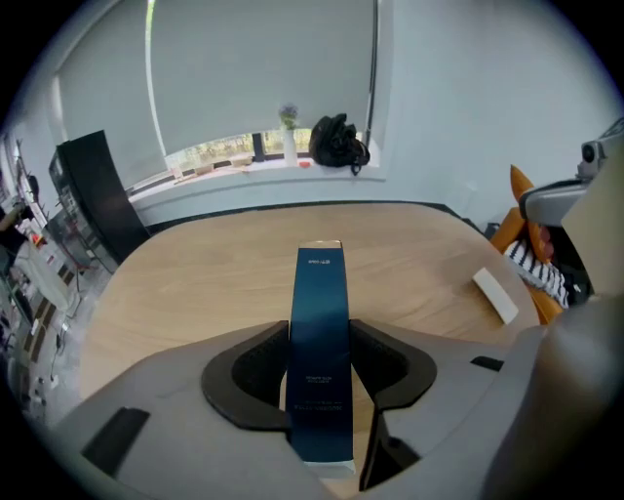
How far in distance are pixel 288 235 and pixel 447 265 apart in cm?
30.0

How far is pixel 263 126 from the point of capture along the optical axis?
0.86 meters

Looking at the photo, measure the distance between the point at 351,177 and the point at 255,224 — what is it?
959mm

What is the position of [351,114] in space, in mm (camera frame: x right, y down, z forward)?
(261, -1025, 885)

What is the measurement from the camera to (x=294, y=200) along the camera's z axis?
3.686 ft

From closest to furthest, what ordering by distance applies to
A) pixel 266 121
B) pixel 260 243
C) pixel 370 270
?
pixel 370 270, pixel 260 243, pixel 266 121

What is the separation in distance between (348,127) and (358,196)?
1.774 ft

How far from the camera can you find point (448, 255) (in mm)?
235

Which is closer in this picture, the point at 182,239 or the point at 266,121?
the point at 182,239

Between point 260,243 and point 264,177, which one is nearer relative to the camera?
point 260,243

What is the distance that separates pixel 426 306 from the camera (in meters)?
0.17

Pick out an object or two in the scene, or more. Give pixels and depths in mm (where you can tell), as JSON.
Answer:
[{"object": "blue carton", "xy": [322, 283], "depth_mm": 118}, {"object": "table", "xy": [175, 283]}]

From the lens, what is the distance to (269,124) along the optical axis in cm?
86.0

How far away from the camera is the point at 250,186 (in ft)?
3.23

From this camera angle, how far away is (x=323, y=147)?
33.18 inches

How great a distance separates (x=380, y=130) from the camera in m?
0.87

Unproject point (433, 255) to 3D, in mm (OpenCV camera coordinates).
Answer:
(218, 13, 235)

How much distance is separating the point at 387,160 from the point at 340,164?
0.39 meters
